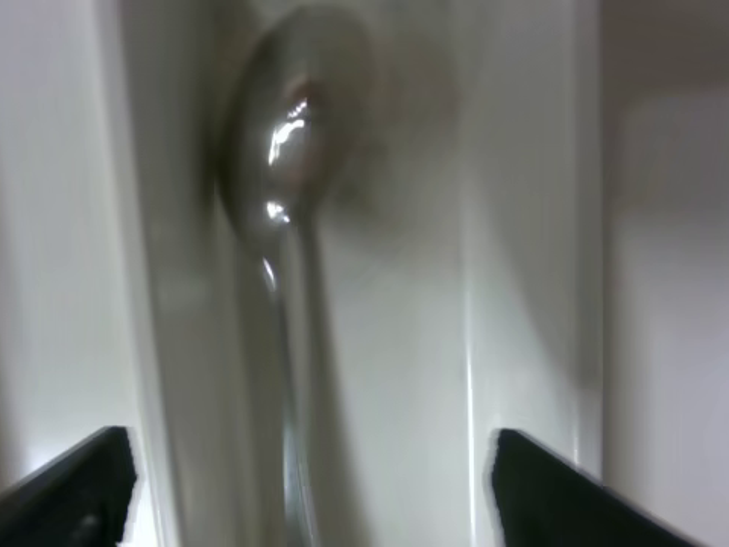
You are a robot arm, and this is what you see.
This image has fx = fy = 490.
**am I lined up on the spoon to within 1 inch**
No

